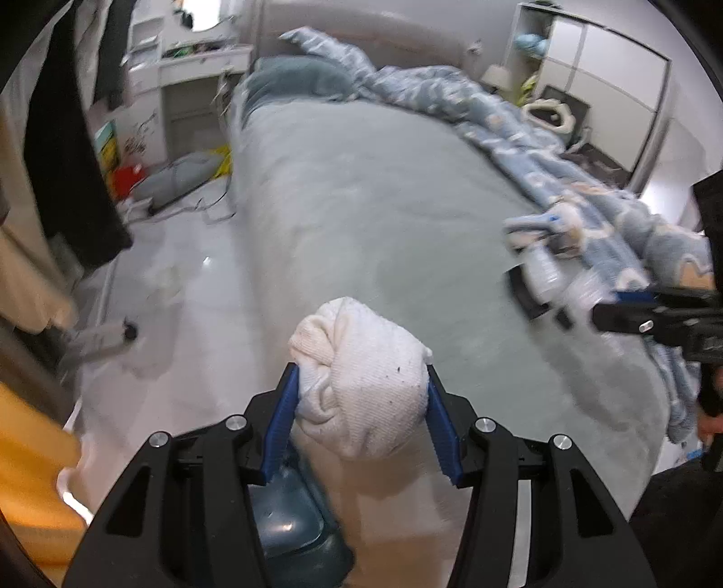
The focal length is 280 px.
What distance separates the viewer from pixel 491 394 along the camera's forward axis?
15.6 cm

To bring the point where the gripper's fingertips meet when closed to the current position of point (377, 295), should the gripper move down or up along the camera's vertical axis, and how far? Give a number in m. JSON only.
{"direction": "up", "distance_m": 0.038}

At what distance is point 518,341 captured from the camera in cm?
18.6

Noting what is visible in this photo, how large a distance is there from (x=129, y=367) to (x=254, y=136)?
665mm

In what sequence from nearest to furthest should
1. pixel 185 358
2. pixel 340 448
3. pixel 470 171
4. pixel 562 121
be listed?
pixel 340 448 < pixel 470 171 < pixel 185 358 < pixel 562 121

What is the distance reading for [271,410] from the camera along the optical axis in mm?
83

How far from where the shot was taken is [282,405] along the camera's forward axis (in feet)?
0.285

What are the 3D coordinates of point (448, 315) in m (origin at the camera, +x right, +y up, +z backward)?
(0.065, -0.012, -0.197)

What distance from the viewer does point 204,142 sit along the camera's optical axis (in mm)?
1325

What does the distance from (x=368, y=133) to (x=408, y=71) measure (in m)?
1.318

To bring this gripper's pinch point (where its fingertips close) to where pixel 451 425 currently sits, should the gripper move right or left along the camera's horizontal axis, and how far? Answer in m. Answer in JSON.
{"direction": "right", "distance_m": 0.029}

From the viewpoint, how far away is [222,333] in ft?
2.109

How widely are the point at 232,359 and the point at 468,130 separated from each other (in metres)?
0.879

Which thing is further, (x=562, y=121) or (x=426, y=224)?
(x=562, y=121)

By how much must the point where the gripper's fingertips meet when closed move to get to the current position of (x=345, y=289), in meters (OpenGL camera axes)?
(-0.010, 0.043, -0.087)

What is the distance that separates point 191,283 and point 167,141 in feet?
3.475

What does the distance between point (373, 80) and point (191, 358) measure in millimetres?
1146

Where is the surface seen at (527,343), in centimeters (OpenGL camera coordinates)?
(13.0, -3.4, -18.6)

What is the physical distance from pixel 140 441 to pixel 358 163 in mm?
710

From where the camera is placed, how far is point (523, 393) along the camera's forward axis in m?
0.157

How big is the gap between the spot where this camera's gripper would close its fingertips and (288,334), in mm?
130

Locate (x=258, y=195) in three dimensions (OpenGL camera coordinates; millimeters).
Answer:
(-165, 170, -411)

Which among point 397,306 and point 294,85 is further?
point 294,85

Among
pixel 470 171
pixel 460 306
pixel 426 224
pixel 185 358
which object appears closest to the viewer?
pixel 460 306

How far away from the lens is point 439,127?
703mm

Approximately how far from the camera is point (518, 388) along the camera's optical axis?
0.523 feet

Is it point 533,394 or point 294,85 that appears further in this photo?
point 294,85
